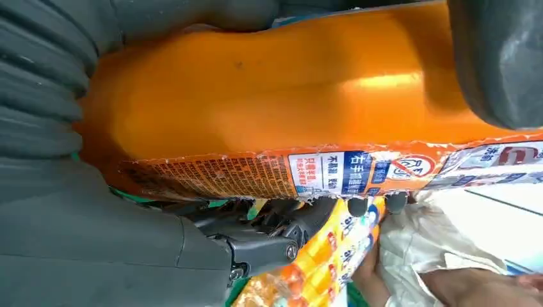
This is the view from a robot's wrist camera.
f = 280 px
Checking: how far is the bottle at (269, 96) from my camera right now?
[A] 4.8 inches [B] 7.4 inches [C] 3.1 inches

[C] 3.1 inches

Checking: how far is the spot at (321, 90) from the bottle at (269, 96)?
[A] 0.6 inches [B] 1.2 inches

[A] 0.6 inches

At what distance from the camera does the spot at (321, 90) appear?
[A] 3.0 inches [B] 2.0 inches

[A] 3.0 inches

What's the range from the camera to the spot at (334, 80)?
[A] 4.8 inches [B] 2.9 inches

[B] 2.9 inches

Depth to the spot at (300, 97), please.
[A] 1.8 inches [B] 1.0 inches [C] 3.0 inches

[C] 3.0 inches

